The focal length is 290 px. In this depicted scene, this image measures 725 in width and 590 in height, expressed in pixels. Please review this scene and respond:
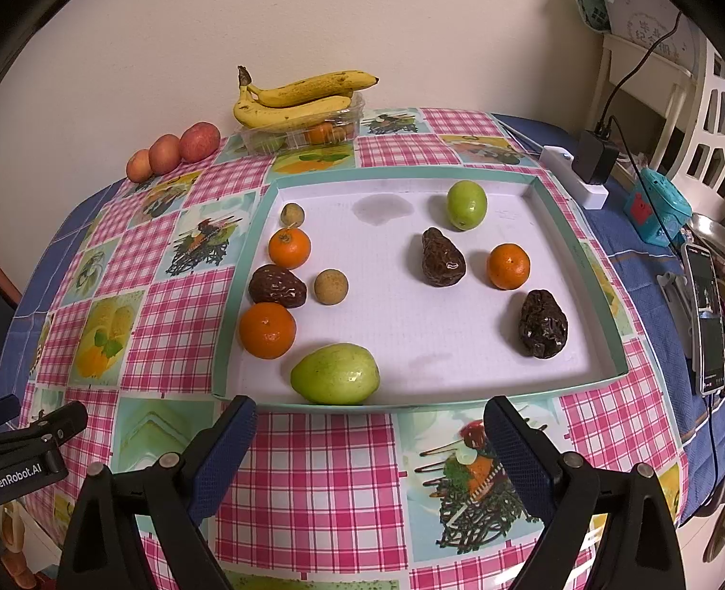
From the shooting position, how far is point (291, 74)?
0.404 metres

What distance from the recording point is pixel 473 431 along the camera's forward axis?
0.161 metres

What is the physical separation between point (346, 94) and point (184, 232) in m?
0.303

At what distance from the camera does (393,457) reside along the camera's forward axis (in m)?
0.157

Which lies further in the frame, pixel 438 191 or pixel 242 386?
pixel 438 191

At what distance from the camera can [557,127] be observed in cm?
45.6

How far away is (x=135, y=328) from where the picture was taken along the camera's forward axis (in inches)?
9.12

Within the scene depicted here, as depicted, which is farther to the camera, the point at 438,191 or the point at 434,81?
the point at 434,81

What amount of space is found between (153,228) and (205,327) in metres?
0.219

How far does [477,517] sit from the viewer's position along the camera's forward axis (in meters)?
0.125

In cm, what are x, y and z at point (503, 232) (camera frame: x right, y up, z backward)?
(13.4, 6.2, -25.3)

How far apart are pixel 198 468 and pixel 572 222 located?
37.6cm

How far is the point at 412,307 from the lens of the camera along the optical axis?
21.4cm

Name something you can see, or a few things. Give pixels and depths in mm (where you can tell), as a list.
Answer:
- phone (707, 319)
- white chair (657, 75)
- tray (246, 257): 232 mm
- clear plastic tub (303, 132)

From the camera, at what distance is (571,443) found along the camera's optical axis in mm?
143

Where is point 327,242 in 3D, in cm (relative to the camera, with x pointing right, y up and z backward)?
(-3.1, 4.7, -26.0)

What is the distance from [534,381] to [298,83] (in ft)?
1.510

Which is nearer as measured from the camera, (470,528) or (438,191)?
(470,528)
